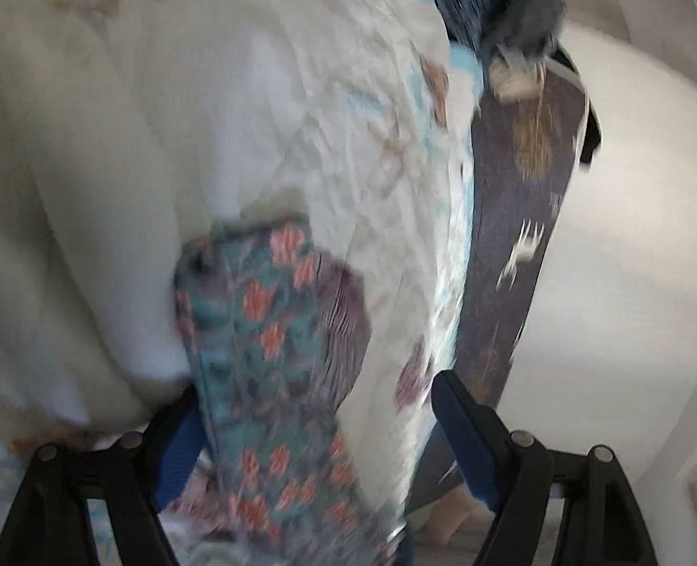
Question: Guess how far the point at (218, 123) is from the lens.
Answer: Somewhere near 86 mm.

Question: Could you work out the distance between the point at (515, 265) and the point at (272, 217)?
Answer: Looks like 1002 mm.

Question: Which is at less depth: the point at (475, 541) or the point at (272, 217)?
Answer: The nearer one is the point at (272, 217).

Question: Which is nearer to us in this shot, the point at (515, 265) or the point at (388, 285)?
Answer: The point at (388, 285), I think.

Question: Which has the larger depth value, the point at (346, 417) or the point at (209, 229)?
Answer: The point at (346, 417), it's more distant.

